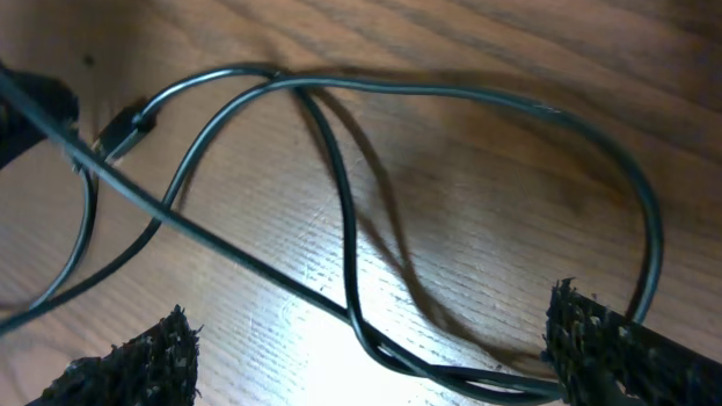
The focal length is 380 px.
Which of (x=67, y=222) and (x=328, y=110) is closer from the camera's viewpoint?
(x=328, y=110)

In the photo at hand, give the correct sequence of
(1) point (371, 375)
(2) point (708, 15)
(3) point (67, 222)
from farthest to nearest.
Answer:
1. (3) point (67, 222)
2. (1) point (371, 375)
3. (2) point (708, 15)

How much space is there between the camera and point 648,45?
0.12 m

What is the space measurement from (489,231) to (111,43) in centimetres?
19.9

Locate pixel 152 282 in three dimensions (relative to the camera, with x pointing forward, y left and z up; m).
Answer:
(0.190, 0.107, -0.040)

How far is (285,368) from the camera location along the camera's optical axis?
6.73 inches

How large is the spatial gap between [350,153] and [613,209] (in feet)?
0.31

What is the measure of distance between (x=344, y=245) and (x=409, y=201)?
0.03 m

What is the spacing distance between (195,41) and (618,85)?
0.559 ft

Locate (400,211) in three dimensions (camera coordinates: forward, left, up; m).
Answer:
(0.148, -0.015, -0.003)

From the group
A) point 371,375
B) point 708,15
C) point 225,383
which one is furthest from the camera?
point 225,383

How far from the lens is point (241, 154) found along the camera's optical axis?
16.8cm

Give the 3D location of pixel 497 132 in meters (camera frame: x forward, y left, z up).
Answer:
(0.135, -0.049, 0.025)

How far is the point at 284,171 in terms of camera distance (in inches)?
6.38

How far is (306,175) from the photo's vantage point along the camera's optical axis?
15.9 cm

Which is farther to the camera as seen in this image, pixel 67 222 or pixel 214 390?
pixel 67 222

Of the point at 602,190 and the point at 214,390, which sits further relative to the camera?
the point at 214,390

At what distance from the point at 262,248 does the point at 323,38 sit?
93mm

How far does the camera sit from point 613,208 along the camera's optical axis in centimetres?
12.6

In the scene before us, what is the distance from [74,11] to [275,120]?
130mm

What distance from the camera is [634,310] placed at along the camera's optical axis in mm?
127

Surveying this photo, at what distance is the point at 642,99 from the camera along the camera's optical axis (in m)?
0.12

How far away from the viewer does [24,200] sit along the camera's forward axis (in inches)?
8.46
